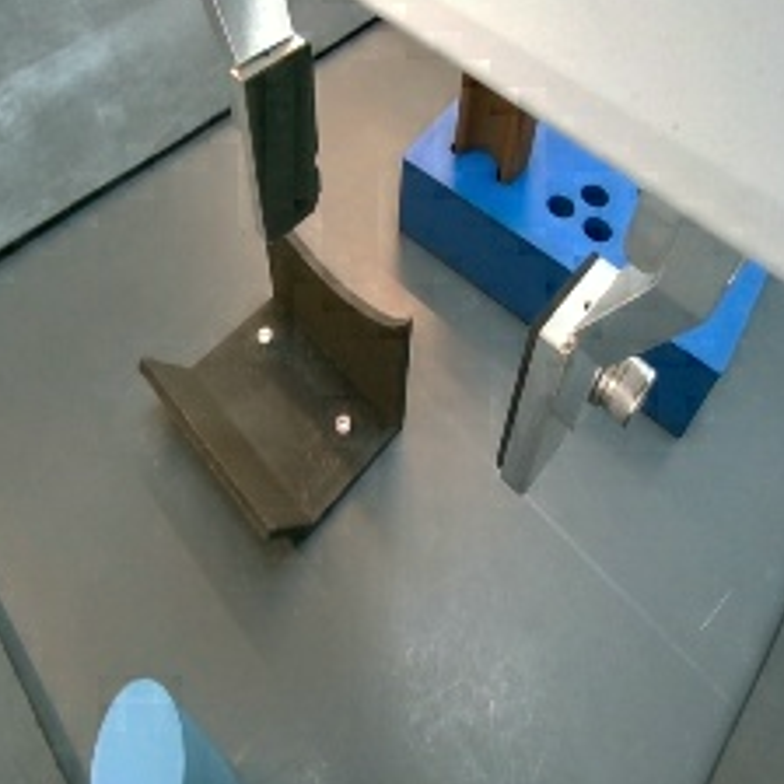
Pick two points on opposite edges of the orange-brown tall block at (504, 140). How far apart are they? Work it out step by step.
Physical span ≈ 5.1 cm
Endpoints: (460, 113), (529, 155)
Apparent span = √((529 − 460)² + (155 − 113)²) = 81 px
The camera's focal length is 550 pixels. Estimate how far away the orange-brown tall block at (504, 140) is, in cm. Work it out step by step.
Distance from the camera = focal length × physical span ÷ apparent span = 550 × 5.1 ÷ 81 = 34.6 cm
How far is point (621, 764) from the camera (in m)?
0.263
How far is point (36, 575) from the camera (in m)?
0.303
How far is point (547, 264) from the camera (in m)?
0.348
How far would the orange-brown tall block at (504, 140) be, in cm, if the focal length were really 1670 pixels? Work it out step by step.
Distance from the camera = focal length × physical span ÷ apparent span = 1670 × 5.1 ÷ 81 = 105.1 cm
